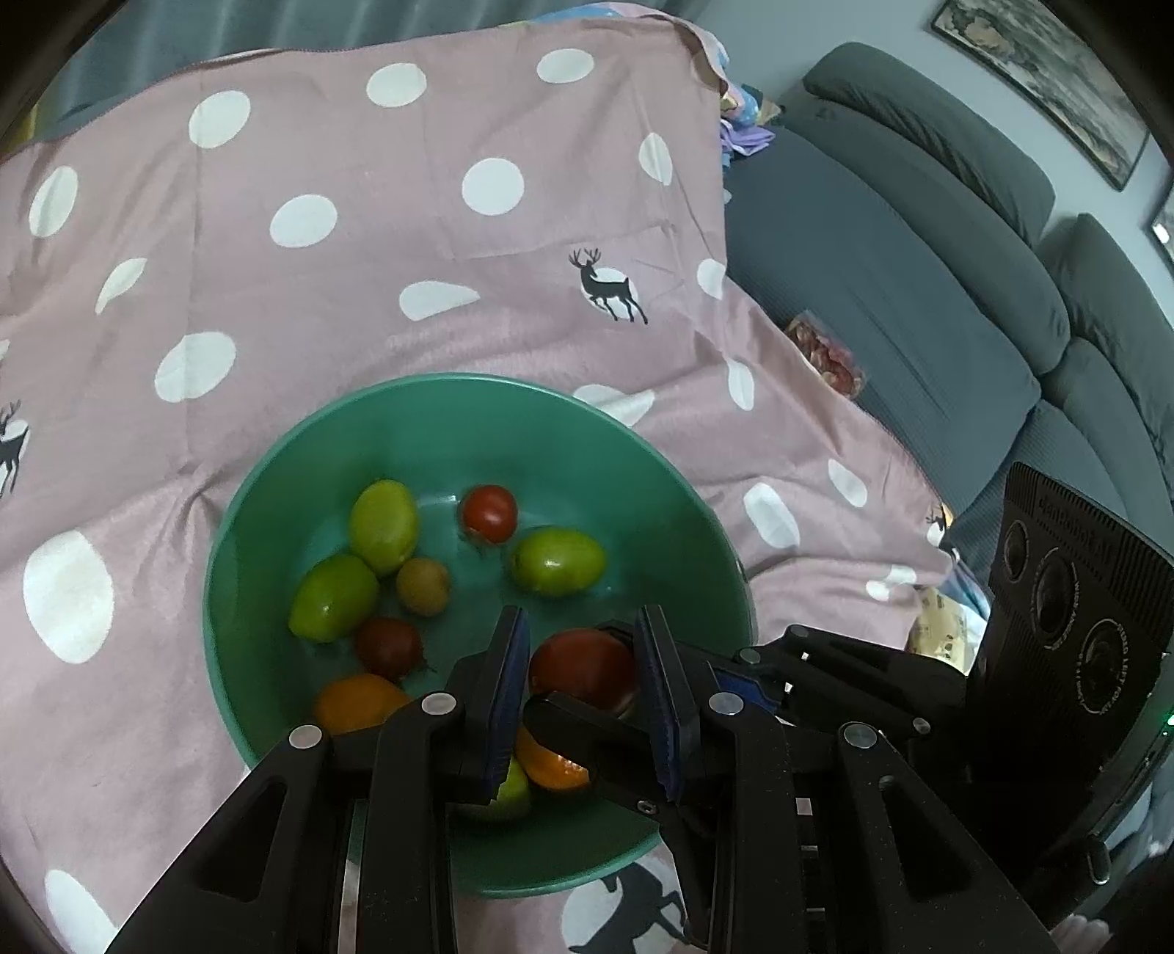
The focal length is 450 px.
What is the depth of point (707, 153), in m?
0.434
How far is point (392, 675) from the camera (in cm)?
16.9
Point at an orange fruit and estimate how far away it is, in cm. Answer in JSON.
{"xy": [352, 704], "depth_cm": 13.7}
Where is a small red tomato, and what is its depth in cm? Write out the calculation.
Location: (486, 508)
Endpoints: (460, 514), (517, 514)
Span in the image = 517 − 460 = 57 px
Actual span ≈ 3.0 cm
Distance = focal length × actual span / span in the image = 450 × 3.0 / 57 = 23.7 cm
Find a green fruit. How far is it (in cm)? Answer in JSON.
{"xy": [336, 594], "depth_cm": 16.8}
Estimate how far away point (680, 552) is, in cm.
21.1
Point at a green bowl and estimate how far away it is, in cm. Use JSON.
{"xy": [446, 435], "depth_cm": 21.2}
